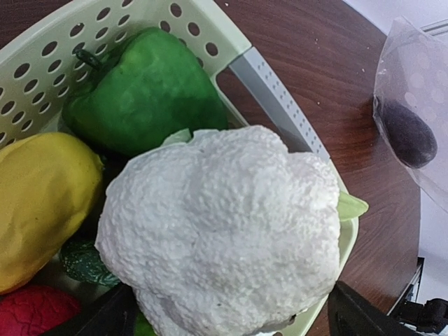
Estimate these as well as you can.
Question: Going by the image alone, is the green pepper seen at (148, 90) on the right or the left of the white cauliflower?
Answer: left

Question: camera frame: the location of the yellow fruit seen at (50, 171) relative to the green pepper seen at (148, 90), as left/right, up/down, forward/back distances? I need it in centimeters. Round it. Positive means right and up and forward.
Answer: -5, -3, -1

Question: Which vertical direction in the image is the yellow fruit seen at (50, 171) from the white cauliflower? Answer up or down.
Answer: up

